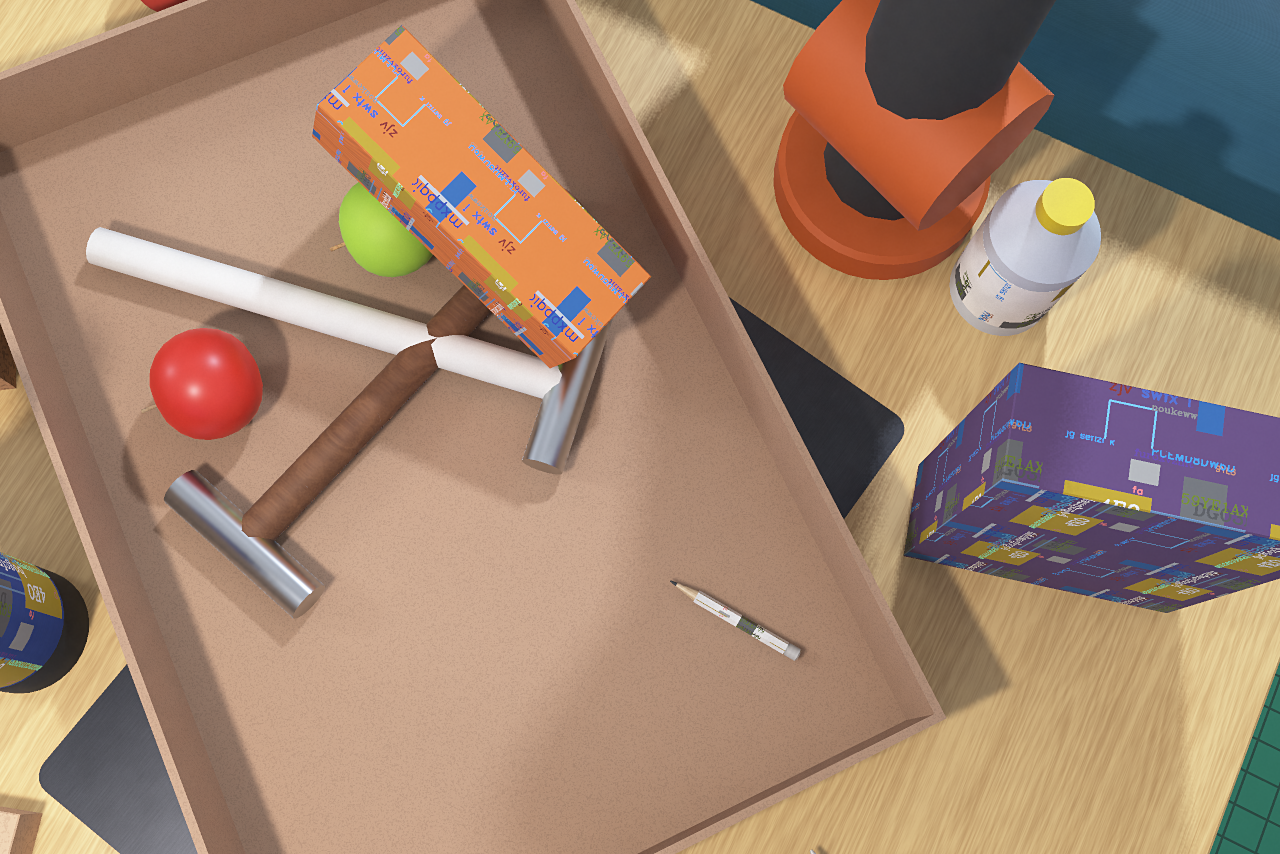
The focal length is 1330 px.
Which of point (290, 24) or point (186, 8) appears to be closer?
point (186, 8)

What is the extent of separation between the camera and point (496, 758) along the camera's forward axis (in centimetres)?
80.1

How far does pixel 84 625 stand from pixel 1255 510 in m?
0.660

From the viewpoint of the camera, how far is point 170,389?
0.789 meters

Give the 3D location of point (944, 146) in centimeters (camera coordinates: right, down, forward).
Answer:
(16.9, -15.5, 73.8)

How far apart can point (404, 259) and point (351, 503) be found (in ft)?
0.515

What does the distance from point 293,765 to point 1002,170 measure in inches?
23.80

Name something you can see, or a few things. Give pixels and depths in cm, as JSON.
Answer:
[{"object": "hammer", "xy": [373, 332], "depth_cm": 84.4}, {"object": "pencil", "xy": [740, 622], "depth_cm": 81.9}]

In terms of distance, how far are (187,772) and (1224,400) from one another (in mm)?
683

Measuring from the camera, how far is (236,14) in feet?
2.867

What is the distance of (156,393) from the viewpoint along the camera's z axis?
79.7 centimetres

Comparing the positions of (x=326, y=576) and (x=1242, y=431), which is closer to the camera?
(x=1242, y=431)

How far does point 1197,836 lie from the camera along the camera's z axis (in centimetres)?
80.3

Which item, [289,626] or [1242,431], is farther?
[289,626]

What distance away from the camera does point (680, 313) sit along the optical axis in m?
0.878

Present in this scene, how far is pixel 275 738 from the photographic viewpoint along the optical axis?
2.628 ft

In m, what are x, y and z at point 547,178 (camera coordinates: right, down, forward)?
(-0.054, -0.144, 0.772)

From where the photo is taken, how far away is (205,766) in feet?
2.565
